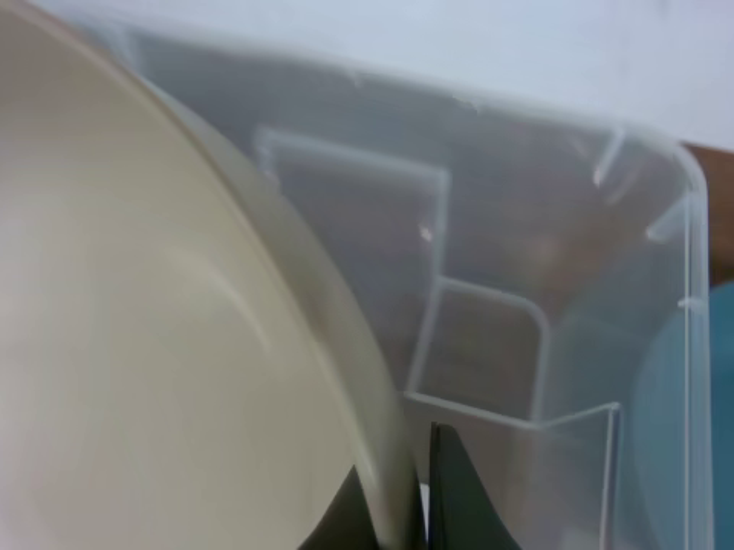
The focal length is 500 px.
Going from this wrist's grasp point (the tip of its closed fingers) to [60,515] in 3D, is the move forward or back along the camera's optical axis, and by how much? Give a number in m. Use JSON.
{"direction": "forward", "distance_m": 0.050}

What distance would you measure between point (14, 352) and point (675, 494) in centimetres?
29.3

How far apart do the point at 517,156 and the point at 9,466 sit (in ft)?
0.680

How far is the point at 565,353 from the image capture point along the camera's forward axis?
284mm

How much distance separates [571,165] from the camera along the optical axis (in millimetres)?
206

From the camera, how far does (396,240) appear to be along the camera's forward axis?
0.280m

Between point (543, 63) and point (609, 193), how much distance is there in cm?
17.5

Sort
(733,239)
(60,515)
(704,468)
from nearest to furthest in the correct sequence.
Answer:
(60,515) < (704,468) < (733,239)

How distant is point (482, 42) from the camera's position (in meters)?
0.343

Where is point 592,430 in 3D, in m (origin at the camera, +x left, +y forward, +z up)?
(-0.124, 0.263, -0.085)

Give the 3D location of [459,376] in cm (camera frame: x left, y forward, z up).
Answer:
(-5.3, 27.9, -5.8)

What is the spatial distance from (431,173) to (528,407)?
0.141 meters

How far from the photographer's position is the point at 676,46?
11.99 inches

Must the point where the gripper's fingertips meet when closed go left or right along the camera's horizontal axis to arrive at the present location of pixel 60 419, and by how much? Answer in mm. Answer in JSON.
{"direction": "left", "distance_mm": 90}

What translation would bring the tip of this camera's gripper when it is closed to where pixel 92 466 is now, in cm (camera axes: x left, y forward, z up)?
(8.1, 4.5, -1.8)

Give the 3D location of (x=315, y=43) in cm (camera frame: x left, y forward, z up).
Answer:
(3.9, 38.4, 17.9)

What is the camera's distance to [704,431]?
10.22 inches

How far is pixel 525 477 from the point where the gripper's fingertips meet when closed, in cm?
18.9

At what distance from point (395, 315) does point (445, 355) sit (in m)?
0.038

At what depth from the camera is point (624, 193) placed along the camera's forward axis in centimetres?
21.0

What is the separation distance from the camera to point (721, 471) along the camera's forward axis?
0.819 feet

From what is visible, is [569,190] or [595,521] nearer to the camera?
[569,190]

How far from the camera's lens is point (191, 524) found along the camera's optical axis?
128mm

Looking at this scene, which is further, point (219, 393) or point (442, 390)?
point (442, 390)

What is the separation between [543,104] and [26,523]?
0.380 m

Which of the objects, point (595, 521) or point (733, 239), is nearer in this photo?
point (595, 521)

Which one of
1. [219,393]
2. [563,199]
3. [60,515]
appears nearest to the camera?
[219,393]
